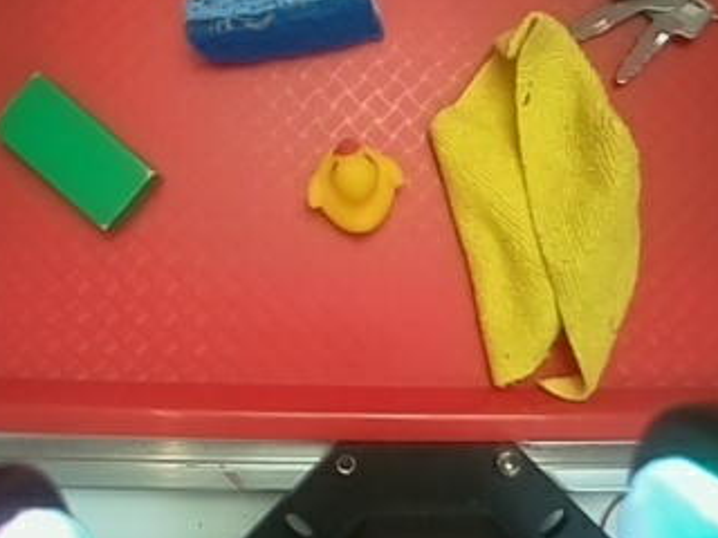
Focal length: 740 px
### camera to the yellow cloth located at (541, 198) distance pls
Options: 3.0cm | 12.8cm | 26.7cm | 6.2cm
26.7cm

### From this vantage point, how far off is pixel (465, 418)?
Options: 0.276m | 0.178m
0.276m

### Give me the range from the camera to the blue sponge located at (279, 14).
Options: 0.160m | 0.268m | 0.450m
0.268m

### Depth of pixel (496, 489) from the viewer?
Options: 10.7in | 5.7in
10.7in

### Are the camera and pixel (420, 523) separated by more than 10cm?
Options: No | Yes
Yes

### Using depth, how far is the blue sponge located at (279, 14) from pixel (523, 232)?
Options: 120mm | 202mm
120mm

